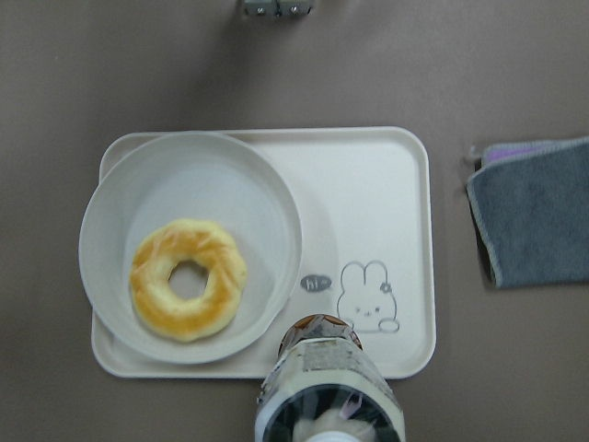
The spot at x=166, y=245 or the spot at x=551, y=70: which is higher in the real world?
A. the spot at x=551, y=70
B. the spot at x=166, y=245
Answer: B
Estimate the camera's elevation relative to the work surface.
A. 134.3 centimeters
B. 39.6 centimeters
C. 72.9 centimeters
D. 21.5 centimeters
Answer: B
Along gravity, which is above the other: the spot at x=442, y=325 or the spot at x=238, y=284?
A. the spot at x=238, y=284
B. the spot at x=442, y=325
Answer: A
